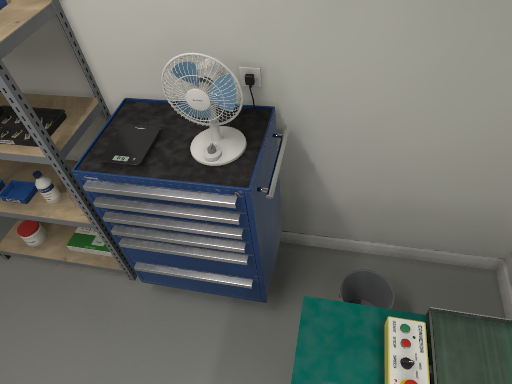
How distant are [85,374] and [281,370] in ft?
3.134

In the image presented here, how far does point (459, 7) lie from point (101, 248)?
2008mm

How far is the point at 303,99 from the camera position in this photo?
1.510 m

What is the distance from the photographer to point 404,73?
4.397ft

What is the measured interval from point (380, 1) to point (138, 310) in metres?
1.824

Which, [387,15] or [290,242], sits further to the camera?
[290,242]

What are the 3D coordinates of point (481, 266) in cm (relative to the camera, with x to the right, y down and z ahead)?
(120.3, 39.8, 204.1)

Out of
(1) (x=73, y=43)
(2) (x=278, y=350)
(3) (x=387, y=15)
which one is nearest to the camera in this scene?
(3) (x=387, y=15)

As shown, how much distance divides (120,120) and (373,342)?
4.167ft

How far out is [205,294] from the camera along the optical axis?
6.867ft

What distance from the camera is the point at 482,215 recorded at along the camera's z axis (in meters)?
1.776

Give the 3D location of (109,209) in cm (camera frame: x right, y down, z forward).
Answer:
(-59.3, 7.1, 154.9)

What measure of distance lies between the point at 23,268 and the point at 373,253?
207.9cm

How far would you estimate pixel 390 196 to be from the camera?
5.945ft

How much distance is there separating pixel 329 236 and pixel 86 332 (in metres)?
1.400

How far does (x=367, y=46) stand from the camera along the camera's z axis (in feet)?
4.254

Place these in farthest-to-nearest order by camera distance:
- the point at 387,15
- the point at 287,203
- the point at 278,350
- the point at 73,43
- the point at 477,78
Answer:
the point at 287,203 → the point at 278,350 → the point at 73,43 → the point at 477,78 → the point at 387,15

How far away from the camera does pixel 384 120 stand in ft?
4.930

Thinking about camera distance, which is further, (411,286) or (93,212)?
(411,286)

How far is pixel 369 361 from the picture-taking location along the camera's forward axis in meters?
1.087

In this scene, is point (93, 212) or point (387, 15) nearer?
point (387, 15)

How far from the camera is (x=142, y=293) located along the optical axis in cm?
213.1

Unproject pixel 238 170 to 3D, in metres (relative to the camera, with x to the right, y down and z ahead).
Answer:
(-0.062, -0.076, 1.345)
